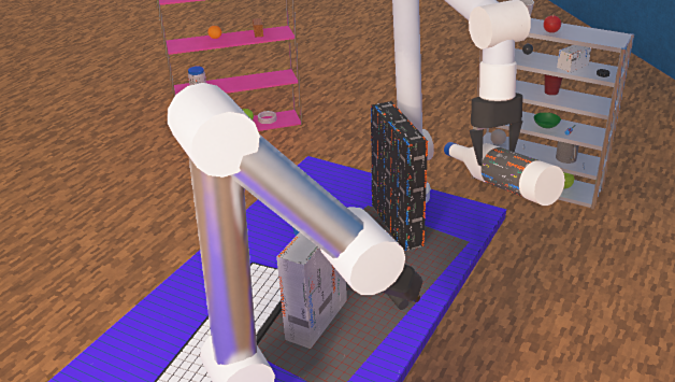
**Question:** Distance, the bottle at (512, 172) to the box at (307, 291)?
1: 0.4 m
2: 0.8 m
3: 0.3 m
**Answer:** 1: 0.4 m

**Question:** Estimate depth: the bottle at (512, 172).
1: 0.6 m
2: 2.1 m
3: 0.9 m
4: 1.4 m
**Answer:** 4: 1.4 m

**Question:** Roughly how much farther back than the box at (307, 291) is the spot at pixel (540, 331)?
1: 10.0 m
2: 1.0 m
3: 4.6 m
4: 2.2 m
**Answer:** 2: 1.0 m

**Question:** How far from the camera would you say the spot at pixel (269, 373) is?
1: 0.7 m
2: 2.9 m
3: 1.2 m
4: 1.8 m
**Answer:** 3: 1.2 m

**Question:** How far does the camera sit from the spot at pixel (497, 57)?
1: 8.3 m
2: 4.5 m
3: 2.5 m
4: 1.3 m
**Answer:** 4: 1.3 m

